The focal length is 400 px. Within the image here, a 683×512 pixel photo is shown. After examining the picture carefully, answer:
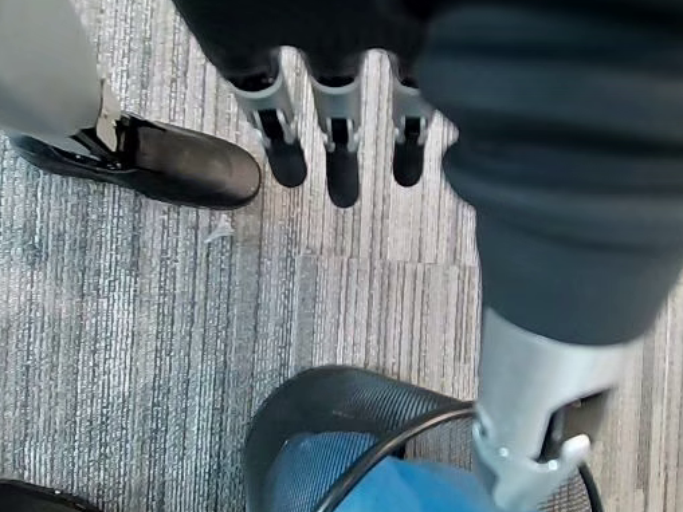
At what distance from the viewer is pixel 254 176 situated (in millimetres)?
428

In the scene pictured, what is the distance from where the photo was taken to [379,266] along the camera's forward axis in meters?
0.48

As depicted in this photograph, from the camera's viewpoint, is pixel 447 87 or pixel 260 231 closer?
pixel 447 87

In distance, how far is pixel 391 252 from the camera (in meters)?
0.48

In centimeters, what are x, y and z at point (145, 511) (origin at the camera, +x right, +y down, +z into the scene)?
(-19.0, 25.1, 41.5)

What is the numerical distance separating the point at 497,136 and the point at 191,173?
385 mm

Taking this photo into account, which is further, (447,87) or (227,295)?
(227,295)

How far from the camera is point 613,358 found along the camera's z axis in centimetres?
6.1

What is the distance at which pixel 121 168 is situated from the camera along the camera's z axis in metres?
0.38

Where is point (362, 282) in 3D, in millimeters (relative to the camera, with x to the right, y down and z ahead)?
(26, 30, 471)

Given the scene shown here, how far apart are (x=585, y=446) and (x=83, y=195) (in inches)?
17.71

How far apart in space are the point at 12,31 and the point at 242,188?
26.1 cm

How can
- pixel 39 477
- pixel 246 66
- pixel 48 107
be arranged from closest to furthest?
pixel 246 66, pixel 48 107, pixel 39 477

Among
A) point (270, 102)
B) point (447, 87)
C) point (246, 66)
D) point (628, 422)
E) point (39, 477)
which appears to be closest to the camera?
point (447, 87)

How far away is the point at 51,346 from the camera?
407mm

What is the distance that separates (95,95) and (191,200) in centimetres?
17.3

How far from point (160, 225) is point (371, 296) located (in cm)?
22.9

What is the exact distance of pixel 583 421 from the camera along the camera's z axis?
0.234 feet

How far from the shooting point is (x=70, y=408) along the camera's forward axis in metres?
0.41

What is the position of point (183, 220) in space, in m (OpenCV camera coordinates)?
(-0.155, -0.035, 0.427)

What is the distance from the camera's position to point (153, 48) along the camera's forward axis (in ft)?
1.36

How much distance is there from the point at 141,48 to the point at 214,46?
0.40 m

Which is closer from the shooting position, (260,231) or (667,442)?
(260,231)
